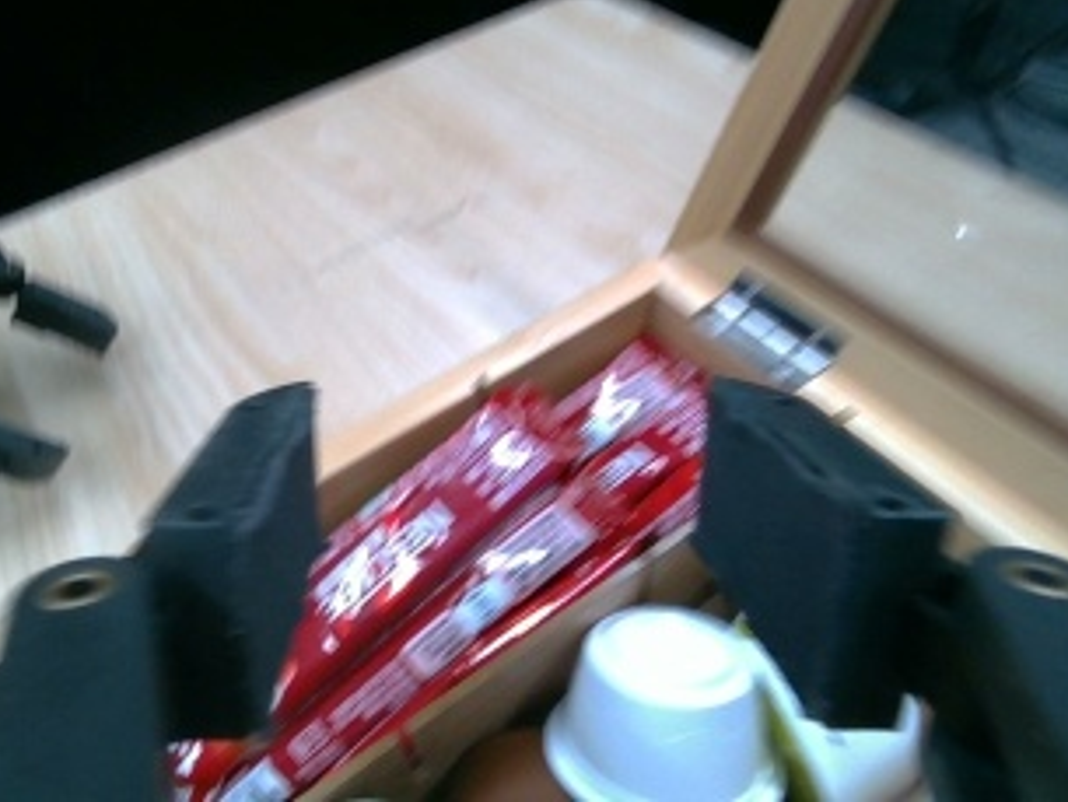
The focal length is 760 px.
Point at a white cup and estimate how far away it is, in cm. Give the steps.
Position in the image: (656, 730)
Edges: (558, 703), (761, 703)
Size in pixels = 761 - 558 = 203 px
Real size ≈ 4.4 cm
Depth = focal length * real size / size in pixels = 760 * 4.4 / 203 = 16.5 cm
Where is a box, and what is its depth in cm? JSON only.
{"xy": [1045, 485], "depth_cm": 17.6}
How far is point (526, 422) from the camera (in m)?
0.205
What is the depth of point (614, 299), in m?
0.238
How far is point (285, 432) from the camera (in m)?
0.085
